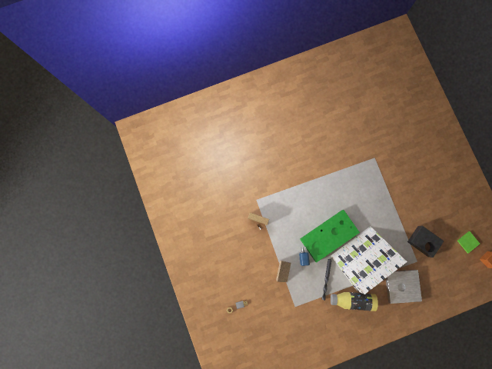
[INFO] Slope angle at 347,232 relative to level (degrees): 1
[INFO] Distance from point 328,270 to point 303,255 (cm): 9
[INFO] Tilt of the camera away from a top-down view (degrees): 8
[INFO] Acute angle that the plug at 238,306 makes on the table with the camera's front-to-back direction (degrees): 76
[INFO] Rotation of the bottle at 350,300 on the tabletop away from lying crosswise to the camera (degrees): 4
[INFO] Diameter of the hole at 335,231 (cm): 2
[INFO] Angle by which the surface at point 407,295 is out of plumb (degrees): 89
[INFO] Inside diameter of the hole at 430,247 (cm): 3
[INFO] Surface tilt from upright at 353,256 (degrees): 58
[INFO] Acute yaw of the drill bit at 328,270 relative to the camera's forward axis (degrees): 12
